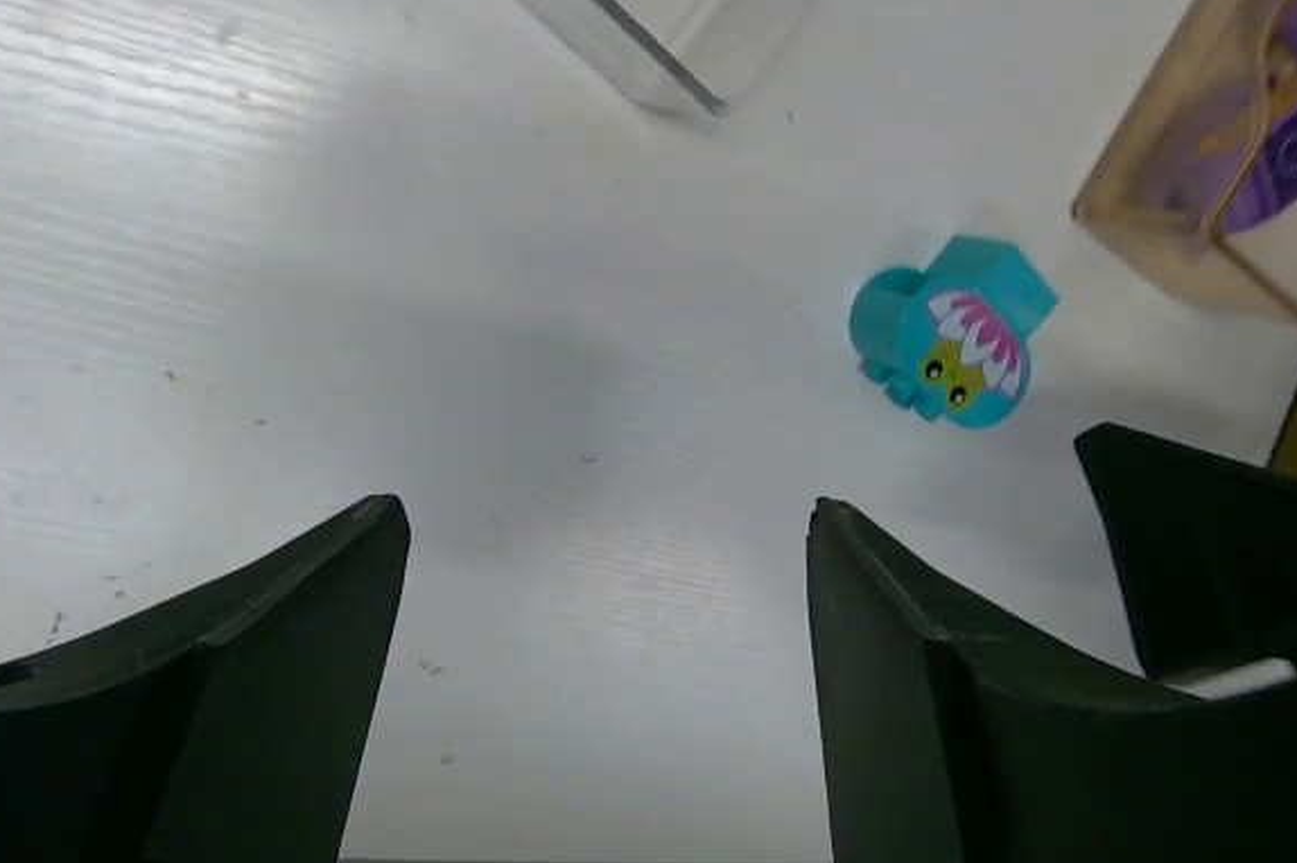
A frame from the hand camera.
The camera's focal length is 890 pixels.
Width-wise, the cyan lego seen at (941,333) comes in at 2.5 inches.
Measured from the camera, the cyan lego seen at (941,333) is 11.8 inches away.
